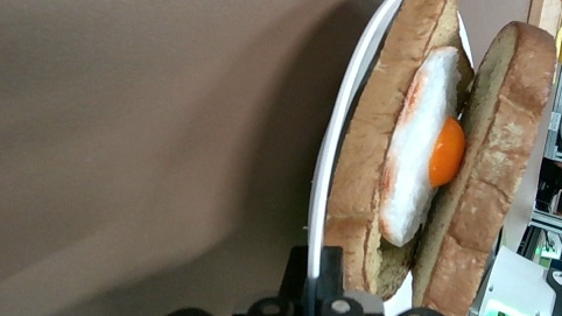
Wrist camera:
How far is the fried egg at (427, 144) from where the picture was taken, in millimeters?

roughly 184mm

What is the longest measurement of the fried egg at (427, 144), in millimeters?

roughly 86mm

